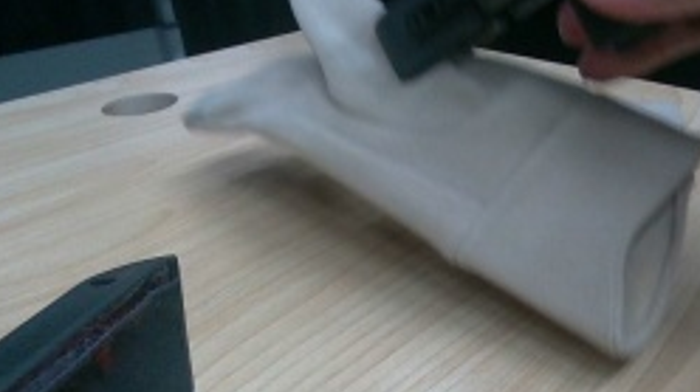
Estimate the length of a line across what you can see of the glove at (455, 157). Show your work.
Physical span ≈ 6.5 cm
Edge pixels: (415, 232), (505, 66)
Apparent span = √((505 − 415)² + (232 − 66)²) = 189 px
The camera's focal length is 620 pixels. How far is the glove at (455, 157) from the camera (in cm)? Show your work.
Distance from the camera = focal length × physical span / apparent span = 620 × 6.5 / 189 = 21.3 cm
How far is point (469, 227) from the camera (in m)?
0.206
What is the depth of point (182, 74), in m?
0.482
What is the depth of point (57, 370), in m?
0.065
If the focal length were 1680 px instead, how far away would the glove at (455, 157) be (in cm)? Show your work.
Distance from the camera = focal length × physical span / apparent span = 1680 × 6.5 / 189 = 57.8 cm
